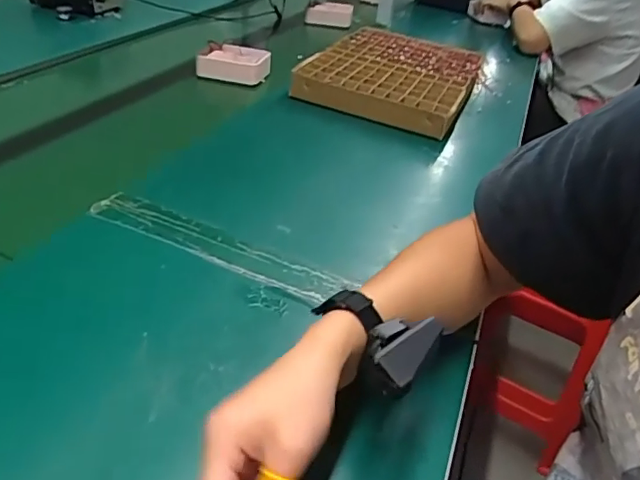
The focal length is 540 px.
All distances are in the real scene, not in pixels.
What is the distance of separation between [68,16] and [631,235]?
4.157 ft

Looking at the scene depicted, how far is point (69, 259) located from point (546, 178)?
0.449 metres

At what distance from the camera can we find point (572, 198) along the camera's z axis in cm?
35.3

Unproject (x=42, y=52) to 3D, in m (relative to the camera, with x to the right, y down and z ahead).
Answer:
(-0.605, -0.408, 1.189)

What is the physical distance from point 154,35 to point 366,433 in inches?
42.94

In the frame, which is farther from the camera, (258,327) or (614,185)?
(258,327)

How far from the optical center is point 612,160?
1.067ft

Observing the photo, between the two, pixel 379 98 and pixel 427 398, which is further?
pixel 379 98

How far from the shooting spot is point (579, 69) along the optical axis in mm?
1442

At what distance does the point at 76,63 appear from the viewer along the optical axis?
110.1 centimetres

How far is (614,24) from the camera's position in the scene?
1.369 meters

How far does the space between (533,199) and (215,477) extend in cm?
27.1

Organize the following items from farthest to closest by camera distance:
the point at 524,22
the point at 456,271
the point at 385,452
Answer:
1. the point at 524,22
2. the point at 456,271
3. the point at 385,452

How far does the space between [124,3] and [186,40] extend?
158 millimetres

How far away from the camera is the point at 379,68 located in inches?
40.47

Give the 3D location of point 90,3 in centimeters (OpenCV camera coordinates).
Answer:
(-52.4, -54.0, 124.6)

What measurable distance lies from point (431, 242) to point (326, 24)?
111.5 cm

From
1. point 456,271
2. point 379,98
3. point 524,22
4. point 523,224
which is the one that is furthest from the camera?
point 524,22

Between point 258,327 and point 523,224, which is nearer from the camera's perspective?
point 523,224

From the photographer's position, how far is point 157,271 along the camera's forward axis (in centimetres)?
54.8

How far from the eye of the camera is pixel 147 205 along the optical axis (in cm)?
63.6

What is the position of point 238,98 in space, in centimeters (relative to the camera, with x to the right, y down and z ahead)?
(-15.2, -26.3, 100.9)

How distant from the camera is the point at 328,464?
408mm
